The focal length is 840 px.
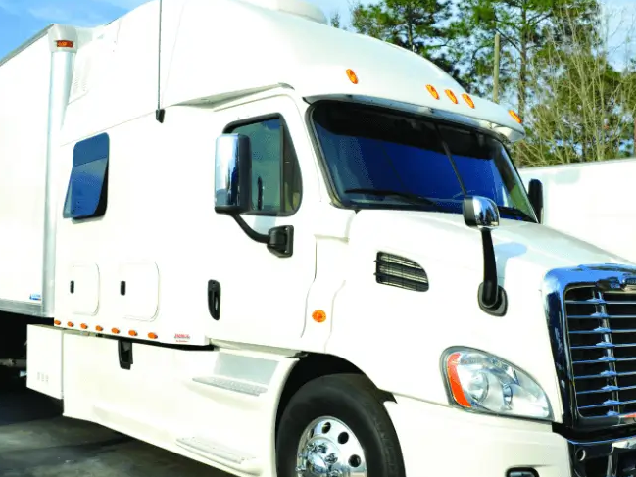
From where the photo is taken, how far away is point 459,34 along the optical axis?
120ft

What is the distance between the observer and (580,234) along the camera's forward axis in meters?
15.8

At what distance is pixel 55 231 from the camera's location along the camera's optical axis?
25.1 feet

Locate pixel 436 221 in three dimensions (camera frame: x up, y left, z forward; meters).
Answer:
(0.09, -0.65, 4.65)

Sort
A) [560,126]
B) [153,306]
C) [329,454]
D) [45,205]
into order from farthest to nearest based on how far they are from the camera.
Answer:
1. [560,126]
2. [45,205]
3. [153,306]
4. [329,454]

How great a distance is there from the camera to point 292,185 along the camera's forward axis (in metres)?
5.03

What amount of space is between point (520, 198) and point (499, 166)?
0.27 m

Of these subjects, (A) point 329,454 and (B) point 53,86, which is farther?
(B) point 53,86

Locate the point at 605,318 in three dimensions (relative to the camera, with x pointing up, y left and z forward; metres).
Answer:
(-0.41, -1.46, 4.25)

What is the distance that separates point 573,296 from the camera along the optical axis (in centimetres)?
416

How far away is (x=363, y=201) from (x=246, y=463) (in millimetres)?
1735

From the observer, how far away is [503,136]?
20.2ft

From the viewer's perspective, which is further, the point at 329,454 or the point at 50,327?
the point at 50,327

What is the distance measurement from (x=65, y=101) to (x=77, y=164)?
2.65 ft

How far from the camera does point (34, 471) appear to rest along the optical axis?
21.3ft

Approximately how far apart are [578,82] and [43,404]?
66.0ft

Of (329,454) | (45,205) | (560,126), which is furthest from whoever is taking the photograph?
(560,126)

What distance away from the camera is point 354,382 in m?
4.50

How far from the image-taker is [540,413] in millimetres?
4003

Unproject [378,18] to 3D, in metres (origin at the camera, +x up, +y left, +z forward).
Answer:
(9.56, -2.64, 37.04)

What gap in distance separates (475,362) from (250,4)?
3274 millimetres

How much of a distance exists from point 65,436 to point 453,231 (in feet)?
16.1

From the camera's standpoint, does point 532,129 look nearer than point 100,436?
No
